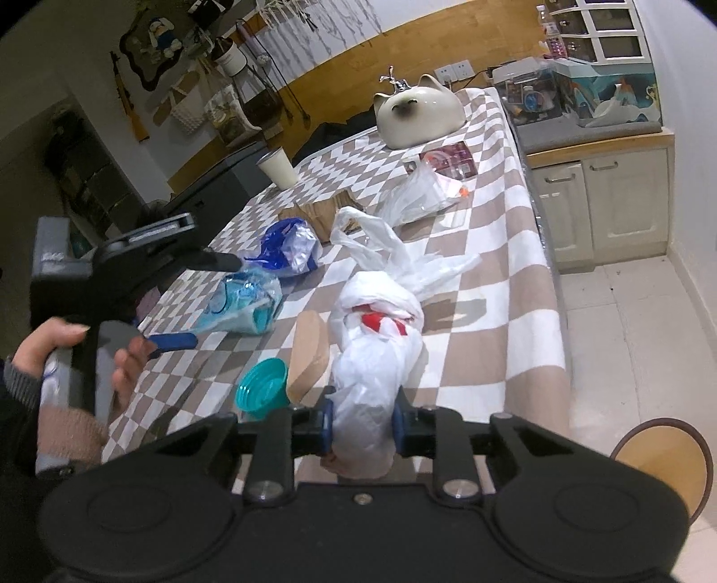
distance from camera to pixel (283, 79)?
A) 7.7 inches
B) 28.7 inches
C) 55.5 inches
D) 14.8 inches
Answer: C
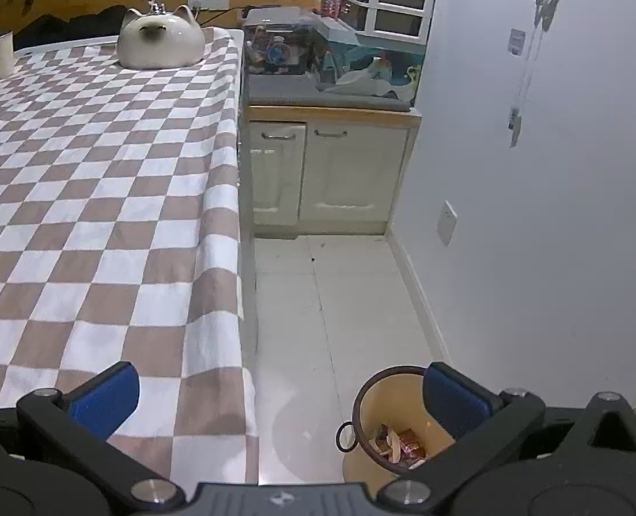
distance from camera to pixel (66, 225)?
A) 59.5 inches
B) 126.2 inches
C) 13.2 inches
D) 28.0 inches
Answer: C
